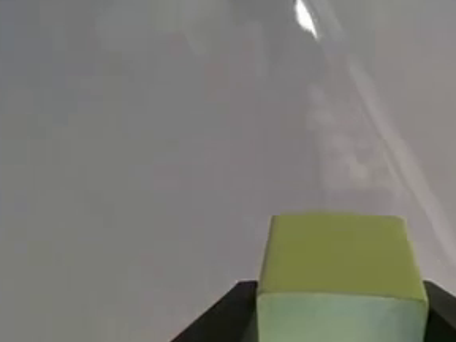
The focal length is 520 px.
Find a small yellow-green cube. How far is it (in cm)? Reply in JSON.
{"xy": [341, 301], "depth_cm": 8.7}
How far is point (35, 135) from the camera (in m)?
0.37
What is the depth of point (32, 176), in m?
0.36
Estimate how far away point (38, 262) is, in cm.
32.2
